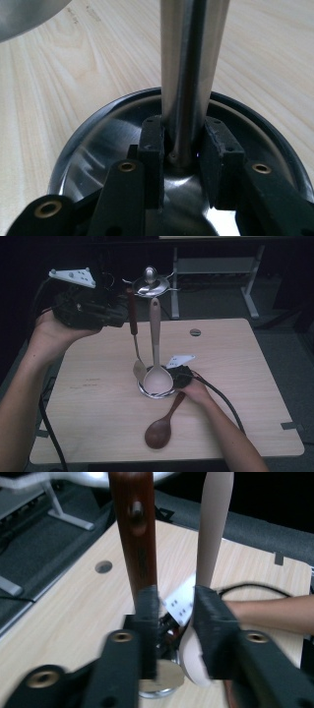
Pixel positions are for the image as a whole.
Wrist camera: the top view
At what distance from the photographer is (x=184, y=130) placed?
0.254ft

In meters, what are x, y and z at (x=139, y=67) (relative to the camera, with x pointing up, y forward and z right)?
(0.047, 0.197, -0.016)

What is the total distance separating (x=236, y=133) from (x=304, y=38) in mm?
180

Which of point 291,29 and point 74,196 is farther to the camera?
point 291,29

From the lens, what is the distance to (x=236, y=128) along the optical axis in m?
0.130

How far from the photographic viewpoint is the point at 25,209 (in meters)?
0.053

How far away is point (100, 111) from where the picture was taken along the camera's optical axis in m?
0.157

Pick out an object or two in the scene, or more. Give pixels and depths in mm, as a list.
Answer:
- vertical post (191, 74): 58 mm

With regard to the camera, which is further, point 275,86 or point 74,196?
point 275,86

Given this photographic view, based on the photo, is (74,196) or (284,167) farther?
(284,167)

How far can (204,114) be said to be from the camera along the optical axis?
0.249 feet

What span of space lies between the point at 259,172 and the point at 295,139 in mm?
99

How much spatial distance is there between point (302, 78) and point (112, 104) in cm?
16.5

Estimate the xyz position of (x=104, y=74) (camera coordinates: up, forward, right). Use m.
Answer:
(0.039, 0.191, -0.047)

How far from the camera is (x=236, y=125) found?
0.436 feet

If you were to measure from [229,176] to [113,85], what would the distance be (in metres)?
0.135

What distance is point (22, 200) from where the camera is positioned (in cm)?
11.9

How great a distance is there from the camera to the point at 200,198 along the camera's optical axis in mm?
90
